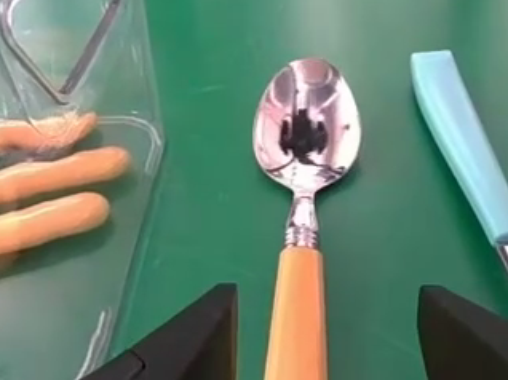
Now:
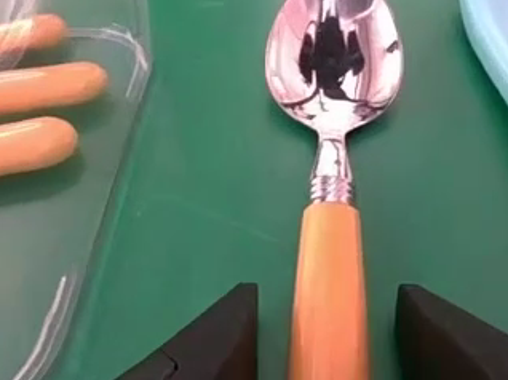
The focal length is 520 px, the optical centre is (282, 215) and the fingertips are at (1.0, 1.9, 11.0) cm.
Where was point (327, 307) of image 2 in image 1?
[292, 332]
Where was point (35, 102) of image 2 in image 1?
[77, 181]
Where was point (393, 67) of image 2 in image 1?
[351, 139]
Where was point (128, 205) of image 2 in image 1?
[148, 257]
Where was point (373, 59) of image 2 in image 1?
[334, 134]
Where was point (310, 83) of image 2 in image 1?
[287, 154]
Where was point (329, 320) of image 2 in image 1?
[291, 336]
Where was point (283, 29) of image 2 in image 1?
[264, 113]
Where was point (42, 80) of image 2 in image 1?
[81, 163]
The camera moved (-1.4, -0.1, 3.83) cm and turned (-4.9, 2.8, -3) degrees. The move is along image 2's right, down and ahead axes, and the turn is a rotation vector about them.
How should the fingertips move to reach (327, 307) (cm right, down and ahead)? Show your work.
Same point in image 1: (292, 332)
Lens distortion: small
Without the rotation = (292, 332) rotated by (4.9, -2.8, 3) degrees = (262, 286)
Shift in x = 262 − 327 = -65 px
Pixels from centre = 262 − 282 = -20 px
Depth = (focal length × move right − pixels from centre × move ahead) / shift = (520 × (-1.4) − (-20) × 3.83) / (-65) = (-728 − (-76.6)) / (-65) = -651.4 / (-65) = 10.0 cm
Right of the camera = (x − centre x) × depth / focal length = (327 − 282) × 10.0 / 520 = 0.9 cm
Down from the camera = (y − centre y) × depth / focal length = (307 − 215) × 10.0 / 520 = 1.8 cm
Offset = (right, down, depth) − fingertips = (0.9, 1.8, 10.0) − (1.0, 1.9, 11.0) = (-0.1, -0.1, -1.0) cm
Would the fingertips close on that exact spot? yes
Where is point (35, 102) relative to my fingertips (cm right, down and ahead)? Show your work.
Same point in image 1: (77, 181)
Lens distortion: small
Without the rotation = (77, 181) rotated by (4.9, -2.8, 3) degrees = (48, 123)
Shift in y = 123 − 102 = 21 px
Pixels from centre = 123 − 215 = -92 px
Depth = (focal length × move down − pixels from centre × move ahead) / shift = (520 × (-0.1) − (-92) × 3.83) / 21 = (-52 − (-352.36)) / 21 = 300.36 / 21 = 14.3 cm
Right of the camera = (x − centre x) × depth / focal length = (35 − 282) × 14.3 / 520 = -6.8 cm
Down from the camera = (y − centre y) × depth / focal length = (102 − 215) × 14.3 / 520 = -3.1 cm
Offset = (right, down, depth) − fingertips = (-6.8, -3.1, 14.3) − (1.0, 1.9, 11.0) = (-7.8, -5.0, 3.3) cm
Would the fingertips close on that exact spot? no
